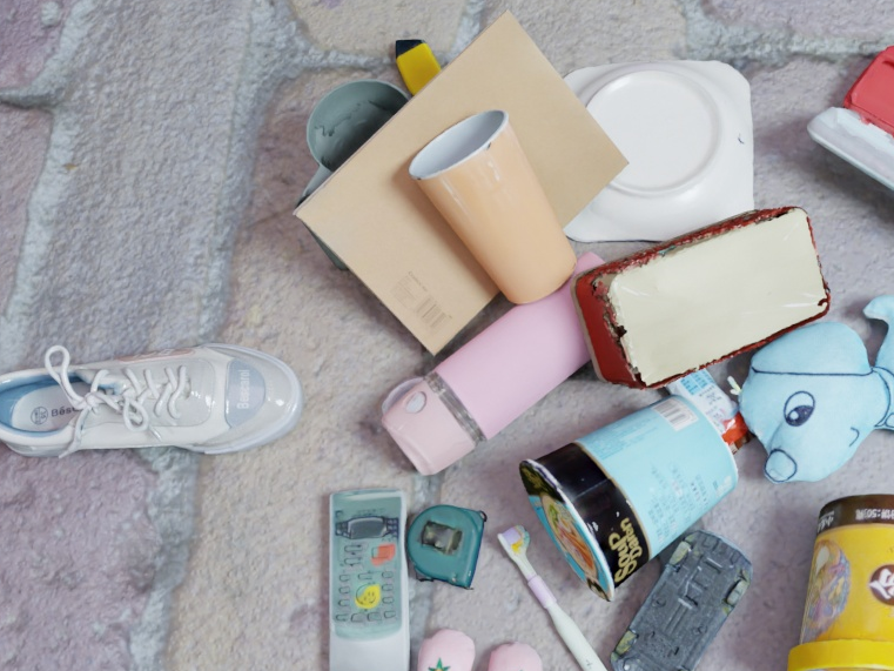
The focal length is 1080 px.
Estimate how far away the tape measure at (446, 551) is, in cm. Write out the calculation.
Edges: (450, 505), (435, 580)
Real span across the line of sight ≈ 5.5 cm
Apparent span = √((450 − 435)² + (580 − 505)²) = 76 px
Depth = focal length × real span / apparent span = 1080 × 5.5 / 76 = 78.2 cm
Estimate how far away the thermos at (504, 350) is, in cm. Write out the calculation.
Edges: (380, 418), (602, 261)
Real span across the line of sight ≈ 20.0 cm
Apparent span = √((602 − 380)² + (418 − 261)²) = 272 px
Depth = focal length × real span / apparent span = 1080 × 20.0 / 272 = 79.4 cm
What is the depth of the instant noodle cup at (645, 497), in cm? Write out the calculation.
Edges: (574, 571), (741, 418)
Real span across the line of sight ≈ 15.4 cm
Apparent span = √((741 − 574)² + (571 − 418)²) = 226 px
Depth = focal length × real span / apparent span = 1080 × 15.4 / 226 = 73.6 cm
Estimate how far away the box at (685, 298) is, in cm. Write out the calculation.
Edges: (587, 342), (818, 257)
Real span across the line of sight ≈ 17.0 cm
Apparent span = √((818 − 587)² + (342 − 257)²) = 246 px
Depth = focal length × real span / apparent span = 1080 × 17.0 / 246 = 74.6 cm
